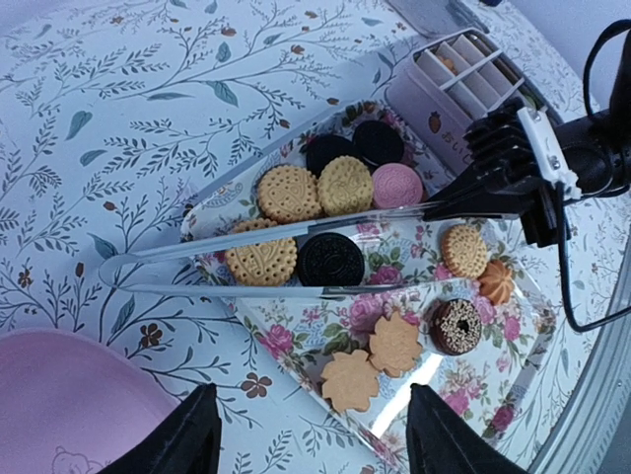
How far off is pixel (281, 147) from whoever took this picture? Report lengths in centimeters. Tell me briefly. Roughly 24.3 cm.
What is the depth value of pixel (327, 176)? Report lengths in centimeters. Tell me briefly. Somewhere near 23.1 cm.
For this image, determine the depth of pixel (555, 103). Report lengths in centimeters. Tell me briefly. Roughly 44.7 cm.
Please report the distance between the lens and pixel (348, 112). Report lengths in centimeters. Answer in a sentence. That's 27.7 cm.
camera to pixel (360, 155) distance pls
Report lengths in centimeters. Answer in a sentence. That's 26.4 cm.
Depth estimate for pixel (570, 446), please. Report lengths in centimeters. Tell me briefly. Roughly 24.3 cm.
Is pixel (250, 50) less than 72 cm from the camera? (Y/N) Y
